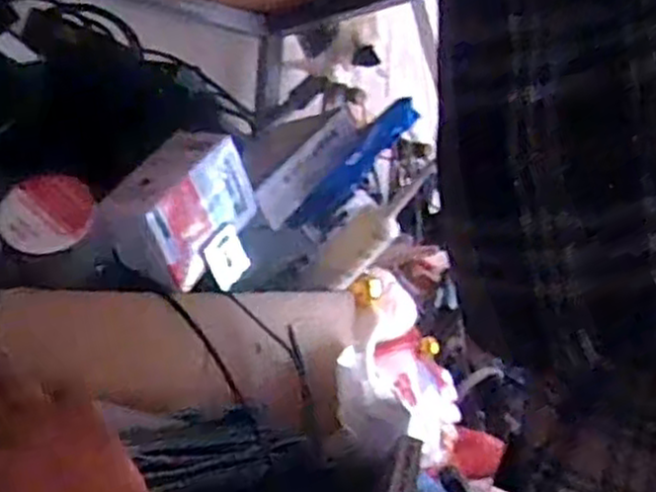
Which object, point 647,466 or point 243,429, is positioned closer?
point 647,466

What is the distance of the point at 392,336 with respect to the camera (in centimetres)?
90.9

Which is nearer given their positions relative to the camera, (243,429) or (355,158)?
(243,429)

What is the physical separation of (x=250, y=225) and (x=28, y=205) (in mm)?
191

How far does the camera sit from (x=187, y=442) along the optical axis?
1.897 ft

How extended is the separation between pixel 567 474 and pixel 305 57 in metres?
0.687

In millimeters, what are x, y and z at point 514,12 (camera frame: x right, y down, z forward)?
(95, -119, 401)

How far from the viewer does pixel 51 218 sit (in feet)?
1.784

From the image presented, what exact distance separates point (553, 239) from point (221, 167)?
12.03 inches

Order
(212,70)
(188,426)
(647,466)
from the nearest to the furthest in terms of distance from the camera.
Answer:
(647,466), (188,426), (212,70)

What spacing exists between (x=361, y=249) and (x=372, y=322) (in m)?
0.173

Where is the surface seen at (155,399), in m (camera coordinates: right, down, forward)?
(-0.136, 0.121, 0.611)

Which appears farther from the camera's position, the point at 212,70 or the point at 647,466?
the point at 212,70

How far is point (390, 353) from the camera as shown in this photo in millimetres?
898

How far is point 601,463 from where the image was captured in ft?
1.631

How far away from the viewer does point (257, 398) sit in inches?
25.31

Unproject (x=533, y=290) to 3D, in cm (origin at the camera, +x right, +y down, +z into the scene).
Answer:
(11.3, 2.5, 43.2)

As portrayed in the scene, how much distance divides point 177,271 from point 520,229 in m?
0.287

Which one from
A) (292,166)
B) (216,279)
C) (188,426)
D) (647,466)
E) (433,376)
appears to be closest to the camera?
(647,466)

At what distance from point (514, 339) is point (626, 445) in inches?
4.00

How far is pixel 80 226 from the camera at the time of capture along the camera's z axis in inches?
21.50

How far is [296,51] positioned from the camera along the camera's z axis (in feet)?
3.393

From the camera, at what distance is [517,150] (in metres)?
0.413
